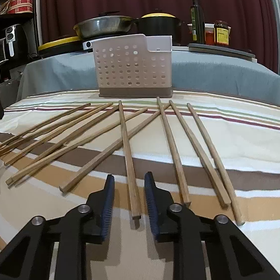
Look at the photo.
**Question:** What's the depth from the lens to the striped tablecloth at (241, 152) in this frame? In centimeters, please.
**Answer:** 16

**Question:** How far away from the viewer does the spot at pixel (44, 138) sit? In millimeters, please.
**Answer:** 206

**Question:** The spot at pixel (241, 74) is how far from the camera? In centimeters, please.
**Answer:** 42

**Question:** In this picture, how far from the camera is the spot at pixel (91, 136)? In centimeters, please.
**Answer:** 21

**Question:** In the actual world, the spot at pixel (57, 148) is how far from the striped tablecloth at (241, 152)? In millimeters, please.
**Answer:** 237

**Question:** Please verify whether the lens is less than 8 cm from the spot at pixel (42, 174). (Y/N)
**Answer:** N

